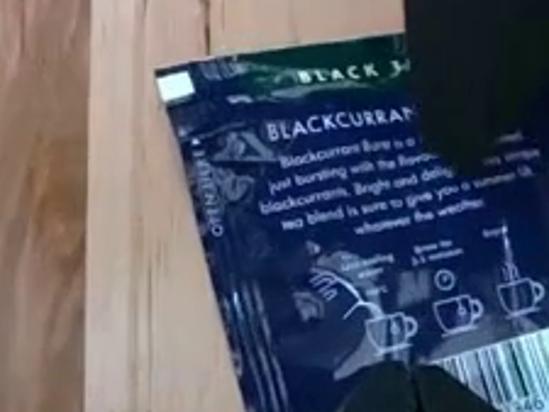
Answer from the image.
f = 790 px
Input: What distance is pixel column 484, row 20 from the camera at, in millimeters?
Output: 125
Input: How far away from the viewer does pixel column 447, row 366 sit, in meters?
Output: 0.110
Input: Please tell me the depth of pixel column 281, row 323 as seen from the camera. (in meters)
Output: 0.110
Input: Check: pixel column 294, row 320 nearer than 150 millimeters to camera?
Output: yes
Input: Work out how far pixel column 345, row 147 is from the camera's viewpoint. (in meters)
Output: 0.121
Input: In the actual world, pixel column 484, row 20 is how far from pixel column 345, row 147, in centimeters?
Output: 3.1
